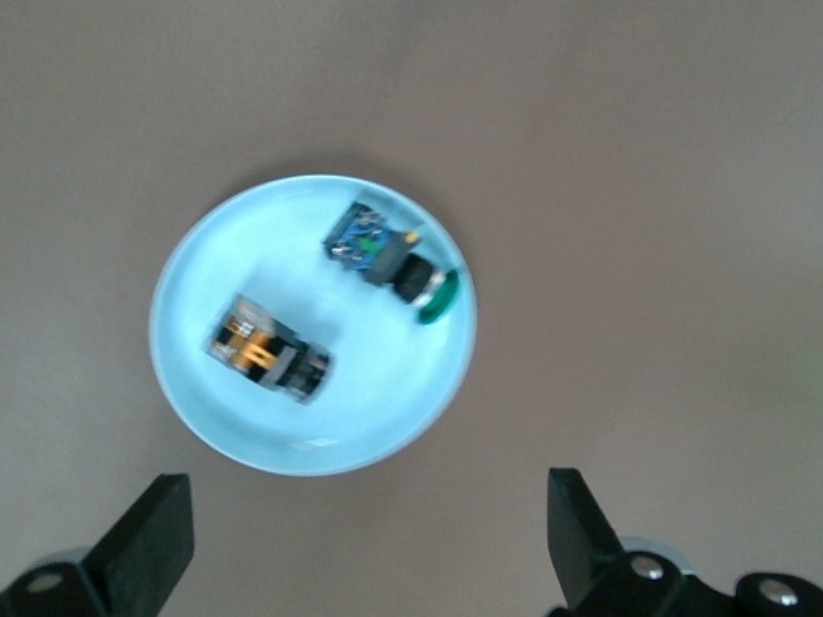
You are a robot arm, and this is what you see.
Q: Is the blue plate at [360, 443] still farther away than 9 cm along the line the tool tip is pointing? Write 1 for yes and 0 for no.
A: 1
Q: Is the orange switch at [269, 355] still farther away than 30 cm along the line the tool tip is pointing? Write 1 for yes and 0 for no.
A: 0
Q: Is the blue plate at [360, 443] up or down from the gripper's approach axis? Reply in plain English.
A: In the tool frame, the vertical direction toward the blue plate at [360, 443] is down.
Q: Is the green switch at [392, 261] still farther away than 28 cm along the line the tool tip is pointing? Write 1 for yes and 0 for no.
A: 0
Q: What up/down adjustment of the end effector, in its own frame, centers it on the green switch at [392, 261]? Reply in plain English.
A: The up/down offset of the green switch at [392, 261] from the tool axis, in the end effector's frame, is 4.3 cm up.
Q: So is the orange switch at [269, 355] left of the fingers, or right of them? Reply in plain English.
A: The orange switch at [269, 355] is positioned to the gripper's left.
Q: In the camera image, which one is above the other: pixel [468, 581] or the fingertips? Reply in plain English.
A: In the camera image, the fingertips are above pixel [468, 581].
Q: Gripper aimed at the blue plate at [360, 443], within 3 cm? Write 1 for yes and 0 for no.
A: 0
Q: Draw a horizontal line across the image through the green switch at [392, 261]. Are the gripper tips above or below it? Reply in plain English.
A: In the image, the gripper tips are below the green switch at [392, 261].
